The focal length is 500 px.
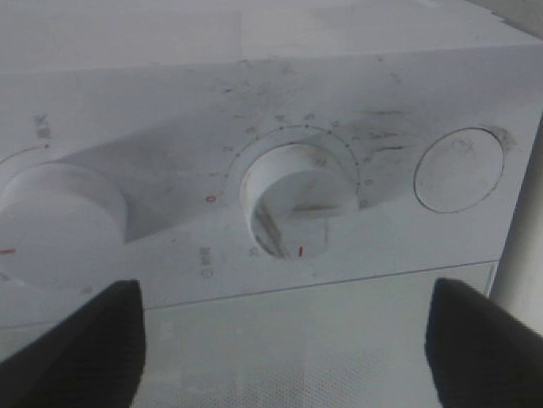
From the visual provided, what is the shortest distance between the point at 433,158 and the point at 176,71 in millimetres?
94

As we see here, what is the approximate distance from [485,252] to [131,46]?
0.519 feet

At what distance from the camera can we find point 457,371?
0.341ft

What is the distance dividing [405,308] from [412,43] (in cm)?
11.3

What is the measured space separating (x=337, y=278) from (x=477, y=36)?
0.102 m

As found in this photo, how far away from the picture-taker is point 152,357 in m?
0.203

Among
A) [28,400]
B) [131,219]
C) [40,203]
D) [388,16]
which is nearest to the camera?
[28,400]

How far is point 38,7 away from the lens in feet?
0.664

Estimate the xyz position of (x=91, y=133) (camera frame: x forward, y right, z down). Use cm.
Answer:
(14.8, -5.3, -2.1)

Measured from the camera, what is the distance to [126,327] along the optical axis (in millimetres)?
109

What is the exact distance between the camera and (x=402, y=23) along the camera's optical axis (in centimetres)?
18.3

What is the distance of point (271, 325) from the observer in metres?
0.206

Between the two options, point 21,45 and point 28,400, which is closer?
point 28,400

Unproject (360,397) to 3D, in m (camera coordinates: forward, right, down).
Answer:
(0.244, 0.043, 0.093)

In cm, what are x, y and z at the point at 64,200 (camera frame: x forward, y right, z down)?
(14.0, -5.7, -0.1)

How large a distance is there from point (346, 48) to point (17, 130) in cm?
10.0

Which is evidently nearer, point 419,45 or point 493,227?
point 419,45

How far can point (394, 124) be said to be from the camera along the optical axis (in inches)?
6.53

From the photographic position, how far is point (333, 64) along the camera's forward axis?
151 mm

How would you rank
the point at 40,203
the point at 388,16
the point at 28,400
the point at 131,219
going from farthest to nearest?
the point at 388,16 > the point at 131,219 > the point at 40,203 > the point at 28,400

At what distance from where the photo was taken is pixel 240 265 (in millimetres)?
185

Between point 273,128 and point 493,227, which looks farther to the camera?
point 493,227

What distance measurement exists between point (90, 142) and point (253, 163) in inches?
1.95
